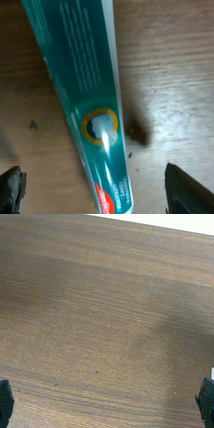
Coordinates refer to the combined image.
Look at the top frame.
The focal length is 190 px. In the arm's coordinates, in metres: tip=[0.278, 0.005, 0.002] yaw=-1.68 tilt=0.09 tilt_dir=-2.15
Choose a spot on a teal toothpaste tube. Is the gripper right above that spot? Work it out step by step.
Teal toothpaste tube: pixel (88, 94)
Going straight down, the gripper lands at: (86, 177)
Error right in the image ~ 0.001 m
Error up in the image ~ 0.045 m
Image right, in the arm's axes = (cos(yaw), sin(yaw)) = (cos(-1.68), sin(-1.68)) = (-0.109, -0.994)
Image up, in the arm's axes = (-sin(yaw), cos(yaw)) = (0.994, -0.109)
Move = error right * image right + error up * image up = 0.001 * (-0.109, -0.994) + 0.045 * (0.994, -0.109) = (0.045, -0.006) m
Goal = tip + move = (0.278, 0.005) + (0.045, -0.006) = (0.323, -0.001) m
Length of the move = sqrt(0.045**2 + (-0.006)**2) = 0.045 m
Lined up (within 0.02 m)? 0.045 >= 0.02, so no
